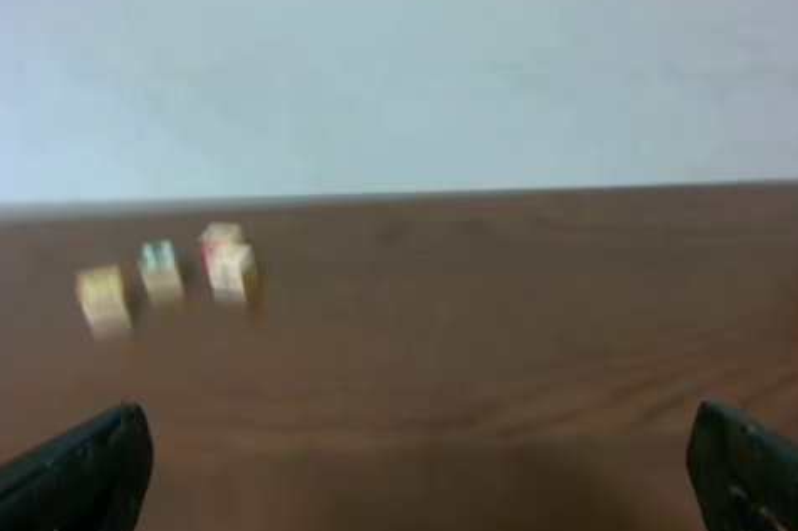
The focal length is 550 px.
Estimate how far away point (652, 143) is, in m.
0.609
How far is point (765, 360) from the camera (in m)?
0.394
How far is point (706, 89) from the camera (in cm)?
58.1
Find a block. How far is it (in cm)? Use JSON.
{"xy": [101, 287], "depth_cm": 42.7}
